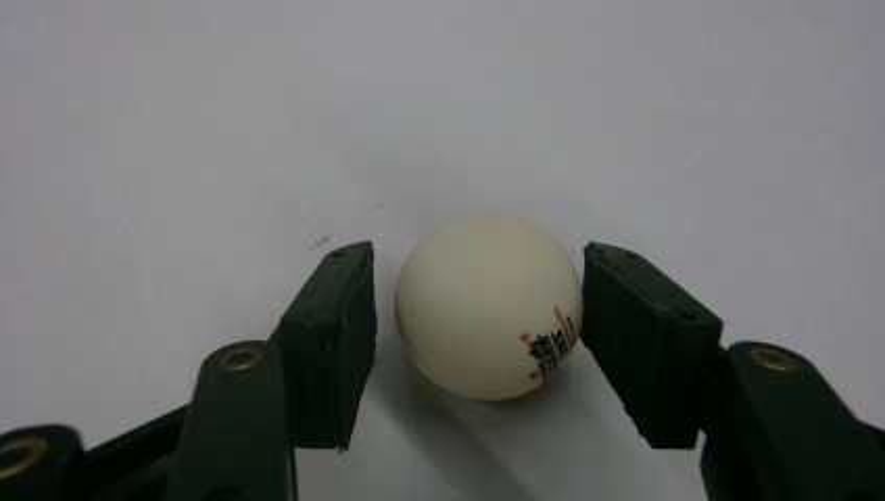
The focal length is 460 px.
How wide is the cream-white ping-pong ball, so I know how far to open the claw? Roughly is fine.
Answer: approximately 0.03 m
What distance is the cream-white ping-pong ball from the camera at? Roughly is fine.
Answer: approximately 0.08 m
